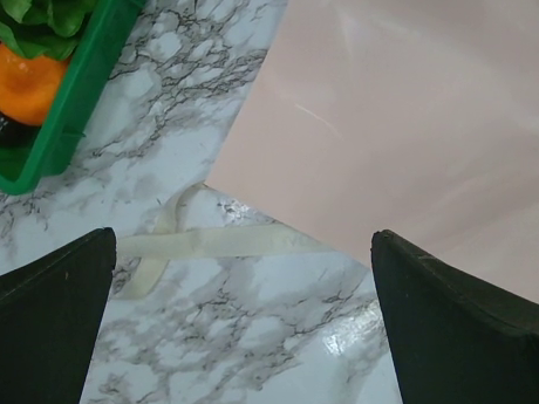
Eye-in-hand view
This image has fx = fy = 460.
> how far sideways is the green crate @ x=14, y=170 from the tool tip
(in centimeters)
left: 20.7 centimeters
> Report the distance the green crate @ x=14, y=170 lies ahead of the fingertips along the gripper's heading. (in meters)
approximately 0.180 meters
